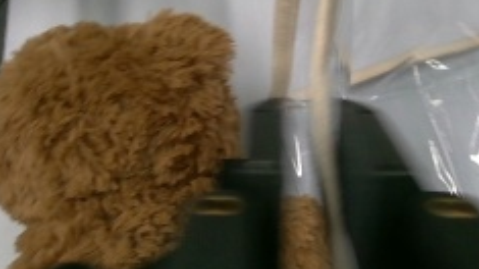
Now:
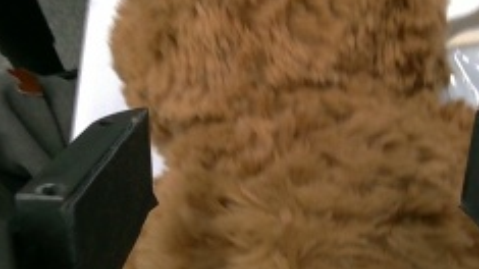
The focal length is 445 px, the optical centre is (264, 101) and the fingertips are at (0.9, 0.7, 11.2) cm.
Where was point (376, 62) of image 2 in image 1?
[149, 168]
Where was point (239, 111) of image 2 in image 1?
[51, 215]
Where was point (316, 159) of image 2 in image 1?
[92, 250]
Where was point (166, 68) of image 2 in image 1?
[8, 185]
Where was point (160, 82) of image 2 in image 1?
[7, 193]
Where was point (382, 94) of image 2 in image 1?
[144, 196]
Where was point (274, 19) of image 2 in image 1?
[65, 153]
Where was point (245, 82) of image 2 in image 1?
[52, 196]
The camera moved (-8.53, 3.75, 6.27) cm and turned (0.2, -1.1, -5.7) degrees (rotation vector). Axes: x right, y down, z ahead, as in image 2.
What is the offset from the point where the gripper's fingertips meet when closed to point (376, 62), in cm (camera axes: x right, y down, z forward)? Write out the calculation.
Match in image 1: (149, 168)
Lens distortion: small
With the camera's turn undone = (149, 168) rotated by (-0.2, 1.1, 5.7) degrees = (152, 158)
Parallax in x = 152 - 376 = -224 px
Pixels from centre = 152 - 264 = -112 px
Depth = (focal length · move right - pixels from centre · move ahead) / parallax = (445 · (-8.53) - (-112) · 6.27) / (-224) = (-3795.85 - (-702.24)) / (-224) = -3093.61 / (-224) = 13.8 cm
Right of the camera = (x - centre x) · depth / focal length = (376 - 264) · 13.8 / 445 = 3.5 cm
Down from the camera = (y - centre y) · depth / focal length = (62 - 101) · 13.8 / 445 = -1.2 cm
From the fingertips = (right, down, depth) - fingertips = (3.5, -1.2, 13.8) - (0.9, 0.7, 11.2) = (2.6, -1.9, 2.6) cm
Between the fingers? no
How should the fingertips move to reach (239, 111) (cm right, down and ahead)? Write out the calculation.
Match in image 1: (51, 215)
Lens distortion: small
With the camera's turn undone = (51, 215) rotated by (-0.2, 1.1, 5.7) degrees = (51, 194)
Parallax in x = 51 - 239 = -188 px
Pixels from centre = 51 - 264 = -213 px
Depth = (focal length · move right - pixels from centre · move ahead) / parallax = (445 · (-8.53) - (-213) · 6.27) / (-188) = (-3795.85 - (-1335.51)) / (-188) = -2460.34 / (-188) = 13.1 cm
Right of the camera = (x - centre x) · depth / focal length = (239 - 264) · 13.1 / 445 = -0.7 cm
Down from the camera = (y - centre y) · depth / focal length = (111 - 101) · 13.1 / 445 = 0.3 cm
From the fingertips = (right, down, depth) - fingertips = (-0.7, 0.3, 13.1) - (0.9, 0.7, 11.2) = (-1.6, -0.4, 1.9) cm
Between the fingers? no
